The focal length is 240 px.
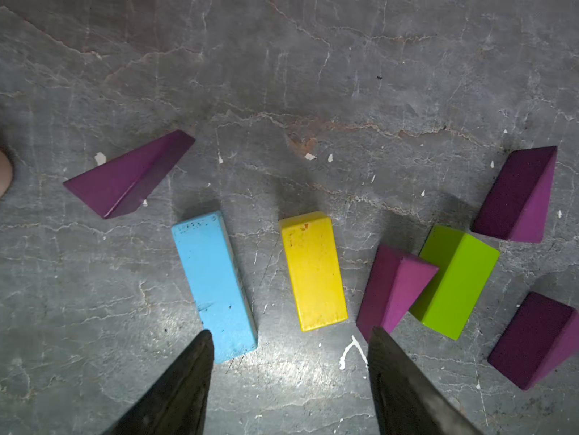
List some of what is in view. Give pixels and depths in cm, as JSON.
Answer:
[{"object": "light-blue bar", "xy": [213, 282], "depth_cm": 14.9}, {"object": "yellow brick", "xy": [313, 271], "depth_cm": 14.0}, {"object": "green brick", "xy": [456, 282], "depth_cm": 15.2}]

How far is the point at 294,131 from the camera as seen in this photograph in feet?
0.514

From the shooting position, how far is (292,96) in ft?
0.504

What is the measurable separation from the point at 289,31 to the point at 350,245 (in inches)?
5.40

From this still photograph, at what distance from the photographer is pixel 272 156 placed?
6.19 inches

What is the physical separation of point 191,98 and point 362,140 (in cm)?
11.2

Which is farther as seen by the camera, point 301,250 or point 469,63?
point 469,63

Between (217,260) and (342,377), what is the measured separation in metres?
0.125

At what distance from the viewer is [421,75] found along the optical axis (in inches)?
6.35

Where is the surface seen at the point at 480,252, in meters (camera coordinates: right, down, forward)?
(0.119, 0.020, 0.151)

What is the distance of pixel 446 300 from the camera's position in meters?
0.153

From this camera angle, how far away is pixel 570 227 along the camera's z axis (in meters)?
0.190

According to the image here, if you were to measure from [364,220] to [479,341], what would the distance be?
0.134 metres

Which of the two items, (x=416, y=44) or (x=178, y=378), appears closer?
(x=178, y=378)

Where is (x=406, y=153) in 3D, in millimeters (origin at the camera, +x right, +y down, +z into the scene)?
(81, -42, 167)

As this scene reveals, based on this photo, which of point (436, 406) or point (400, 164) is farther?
point (400, 164)

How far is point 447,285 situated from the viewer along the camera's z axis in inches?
5.95

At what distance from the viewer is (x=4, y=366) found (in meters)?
0.156
